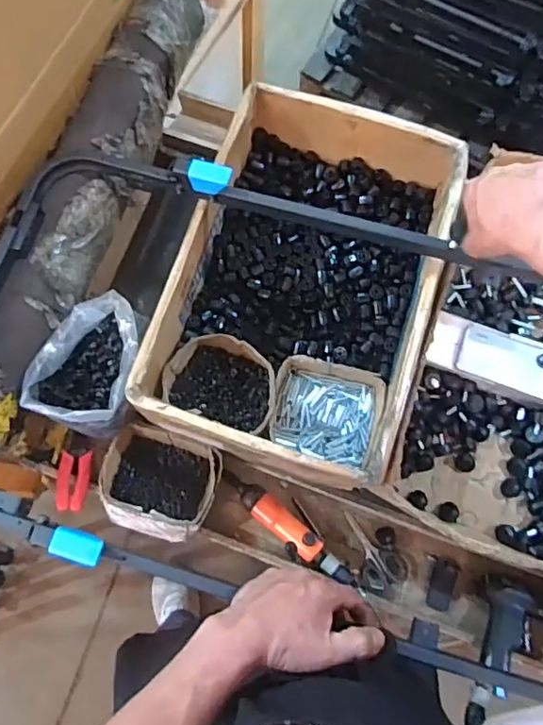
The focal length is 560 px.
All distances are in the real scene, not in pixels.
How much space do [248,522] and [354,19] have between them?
1.39m

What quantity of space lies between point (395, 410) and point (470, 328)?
22.9 cm

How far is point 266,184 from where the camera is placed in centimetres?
92.4

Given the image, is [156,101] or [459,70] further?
[459,70]

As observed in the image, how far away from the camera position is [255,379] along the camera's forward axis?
0.85m

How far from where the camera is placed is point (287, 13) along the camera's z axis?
1970 millimetres

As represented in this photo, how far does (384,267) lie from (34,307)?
523 mm

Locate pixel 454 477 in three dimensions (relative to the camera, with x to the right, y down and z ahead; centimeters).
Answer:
(27.7, 17.3, 86.9)

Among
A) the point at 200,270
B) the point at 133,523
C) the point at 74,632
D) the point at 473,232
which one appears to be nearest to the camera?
the point at 473,232

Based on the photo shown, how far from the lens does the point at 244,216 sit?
0.91 m

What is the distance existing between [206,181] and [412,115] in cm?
120.7

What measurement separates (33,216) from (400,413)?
548mm

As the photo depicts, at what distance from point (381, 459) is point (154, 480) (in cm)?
35.8

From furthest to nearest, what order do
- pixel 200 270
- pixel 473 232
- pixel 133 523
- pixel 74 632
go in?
pixel 74 632
pixel 200 270
pixel 133 523
pixel 473 232

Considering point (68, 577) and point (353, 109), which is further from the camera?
point (68, 577)

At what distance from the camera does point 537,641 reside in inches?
33.21

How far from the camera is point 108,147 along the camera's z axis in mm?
794

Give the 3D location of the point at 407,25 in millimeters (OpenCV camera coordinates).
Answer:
(360, -892, 1475)

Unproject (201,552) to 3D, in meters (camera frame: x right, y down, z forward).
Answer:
(-0.180, 0.481, 1.429)

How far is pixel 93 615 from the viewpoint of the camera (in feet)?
4.66

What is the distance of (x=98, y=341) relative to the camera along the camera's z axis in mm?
793

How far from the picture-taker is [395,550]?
2.901 feet

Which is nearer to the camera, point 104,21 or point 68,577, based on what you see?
point 104,21
